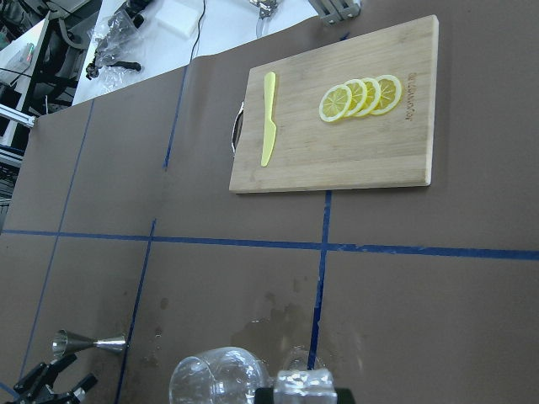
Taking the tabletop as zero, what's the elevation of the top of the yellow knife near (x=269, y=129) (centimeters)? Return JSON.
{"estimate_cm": 2.3}
